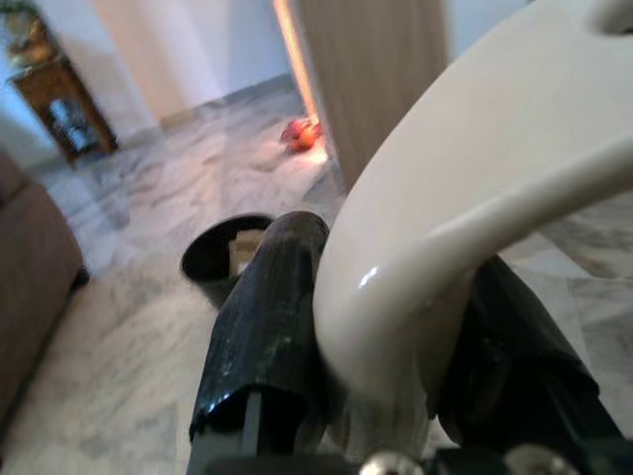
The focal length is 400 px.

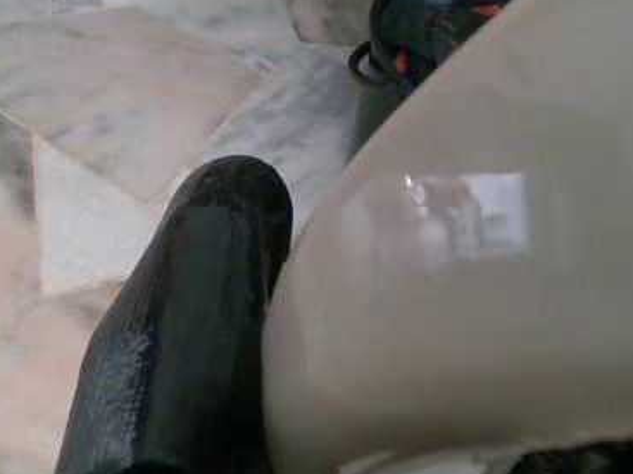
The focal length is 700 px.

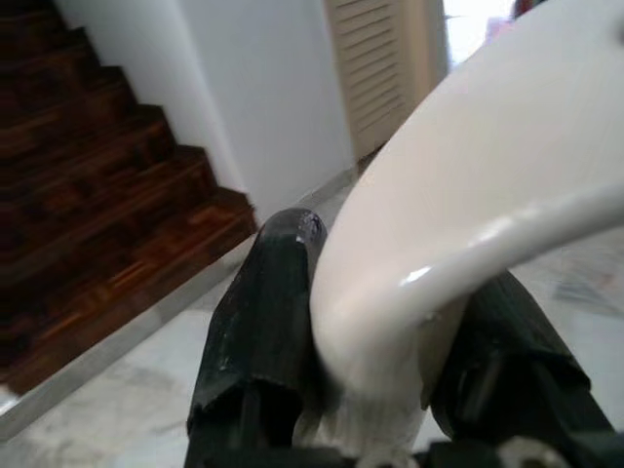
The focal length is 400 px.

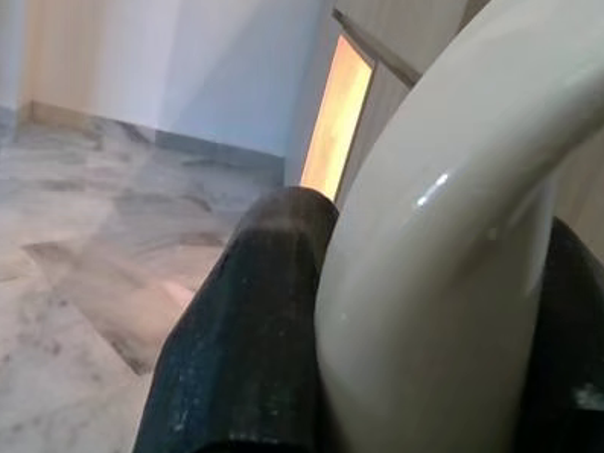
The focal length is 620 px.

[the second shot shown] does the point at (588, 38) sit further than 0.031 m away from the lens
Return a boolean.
true
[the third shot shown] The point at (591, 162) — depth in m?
0.062
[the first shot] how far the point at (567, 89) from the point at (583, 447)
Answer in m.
0.057
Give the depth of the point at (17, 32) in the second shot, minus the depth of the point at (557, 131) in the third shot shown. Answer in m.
0.971
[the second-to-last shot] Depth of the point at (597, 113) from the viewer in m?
0.063
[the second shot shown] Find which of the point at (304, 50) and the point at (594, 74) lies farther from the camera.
point at (304, 50)
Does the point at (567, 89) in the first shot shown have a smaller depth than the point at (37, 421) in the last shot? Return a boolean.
true
